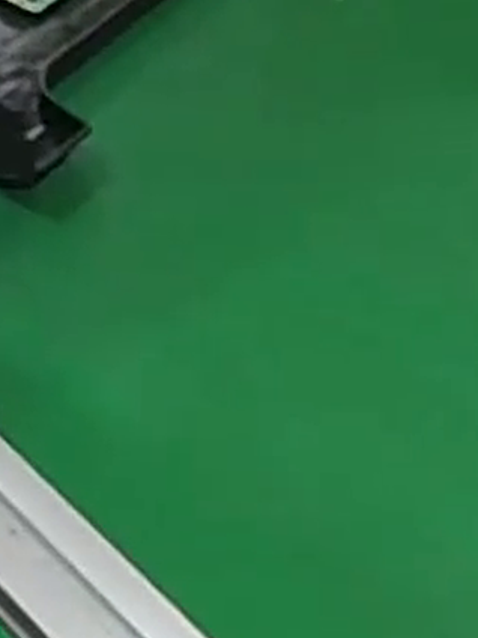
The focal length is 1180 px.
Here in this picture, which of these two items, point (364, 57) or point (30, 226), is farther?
point (364, 57)

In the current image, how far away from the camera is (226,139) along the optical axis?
1.953ft

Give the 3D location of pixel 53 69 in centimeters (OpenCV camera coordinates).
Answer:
(-9.3, -12.4, 58.7)

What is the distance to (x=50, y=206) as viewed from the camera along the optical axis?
548 millimetres

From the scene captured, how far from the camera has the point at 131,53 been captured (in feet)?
2.052

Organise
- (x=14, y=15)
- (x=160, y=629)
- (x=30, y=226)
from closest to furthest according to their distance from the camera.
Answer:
(x=160, y=629) → (x=30, y=226) → (x=14, y=15)

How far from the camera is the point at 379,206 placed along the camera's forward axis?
575 millimetres

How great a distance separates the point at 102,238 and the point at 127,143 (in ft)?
0.203

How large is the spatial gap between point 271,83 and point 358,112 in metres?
0.049

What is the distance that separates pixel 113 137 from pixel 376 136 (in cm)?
13.7

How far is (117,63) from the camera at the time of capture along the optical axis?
0.614 meters

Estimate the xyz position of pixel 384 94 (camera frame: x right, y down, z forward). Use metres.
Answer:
(0.077, -0.120, 0.634)

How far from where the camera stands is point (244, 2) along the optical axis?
2.227 ft

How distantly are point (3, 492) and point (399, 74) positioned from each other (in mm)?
341

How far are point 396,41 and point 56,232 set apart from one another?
0.243m

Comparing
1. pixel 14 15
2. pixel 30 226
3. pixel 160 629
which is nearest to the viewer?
pixel 160 629

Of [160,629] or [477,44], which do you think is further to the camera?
[477,44]

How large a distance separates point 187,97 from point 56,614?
29.9 cm

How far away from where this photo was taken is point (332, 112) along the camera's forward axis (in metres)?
0.623

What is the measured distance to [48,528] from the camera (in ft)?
1.399

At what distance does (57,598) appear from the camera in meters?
0.412

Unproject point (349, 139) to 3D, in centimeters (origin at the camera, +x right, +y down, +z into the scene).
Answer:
(5.6, -9.2, 60.9)
